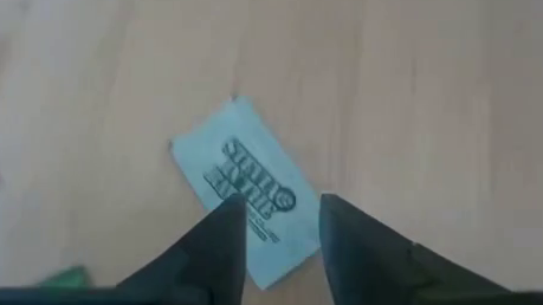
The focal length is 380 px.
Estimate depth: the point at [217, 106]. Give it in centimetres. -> I'd say 14.4 centimetres.
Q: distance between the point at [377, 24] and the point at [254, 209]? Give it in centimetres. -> Close to 8.8 centimetres.
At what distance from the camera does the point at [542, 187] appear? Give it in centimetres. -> Its depth is about 13.5 centimetres.
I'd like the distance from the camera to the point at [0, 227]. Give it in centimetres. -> Depth: 13.0 centimetres.
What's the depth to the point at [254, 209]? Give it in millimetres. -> About 131 millimetres.
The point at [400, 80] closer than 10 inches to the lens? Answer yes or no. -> Yes
